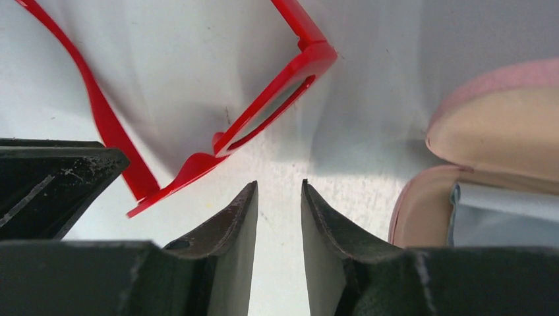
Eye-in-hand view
- What's the spacing between the jaw tips and the case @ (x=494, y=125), in millimetres?
- The case is 100 millimetres away.
